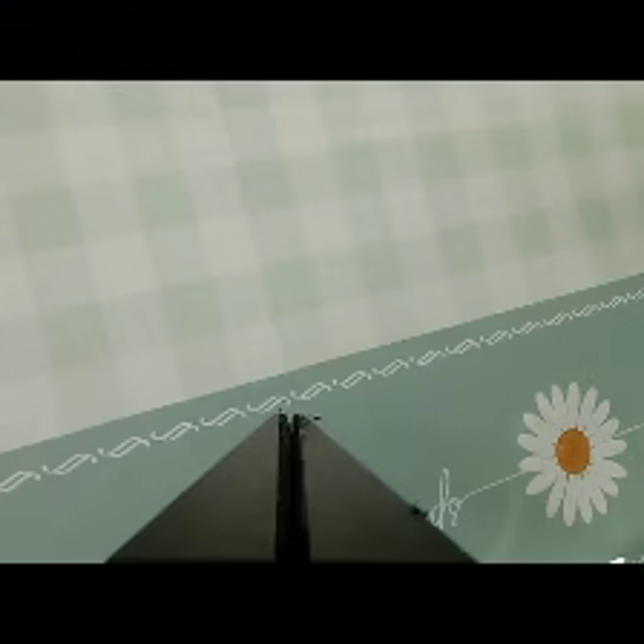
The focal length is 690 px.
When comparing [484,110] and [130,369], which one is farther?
[484,110]

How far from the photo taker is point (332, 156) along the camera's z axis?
20.92 inches

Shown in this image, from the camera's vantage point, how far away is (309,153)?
1.719 feet

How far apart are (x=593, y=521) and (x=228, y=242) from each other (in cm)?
39.0

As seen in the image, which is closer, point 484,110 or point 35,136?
point 35,136

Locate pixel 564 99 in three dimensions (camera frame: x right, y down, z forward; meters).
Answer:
(0.243, -0.215, 0.634)

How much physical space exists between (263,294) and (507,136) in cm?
27.4

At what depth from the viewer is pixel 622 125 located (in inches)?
25.92

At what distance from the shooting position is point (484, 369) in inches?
22.12

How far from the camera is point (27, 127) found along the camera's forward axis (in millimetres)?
448

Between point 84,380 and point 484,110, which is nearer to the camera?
point 84,380

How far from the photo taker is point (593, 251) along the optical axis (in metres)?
0.62

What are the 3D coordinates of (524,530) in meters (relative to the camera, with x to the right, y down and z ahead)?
(0.183, 0.161, 0.561)

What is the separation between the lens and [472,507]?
21.40 inches

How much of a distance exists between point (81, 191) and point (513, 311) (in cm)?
35.4

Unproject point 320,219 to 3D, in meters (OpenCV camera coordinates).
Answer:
(0.015, -0.085, 0.520)

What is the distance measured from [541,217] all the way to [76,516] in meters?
0.45

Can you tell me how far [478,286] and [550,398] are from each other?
116 millimetres

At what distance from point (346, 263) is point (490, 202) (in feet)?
0.50

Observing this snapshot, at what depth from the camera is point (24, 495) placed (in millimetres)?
420

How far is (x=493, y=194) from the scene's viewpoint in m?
0.59
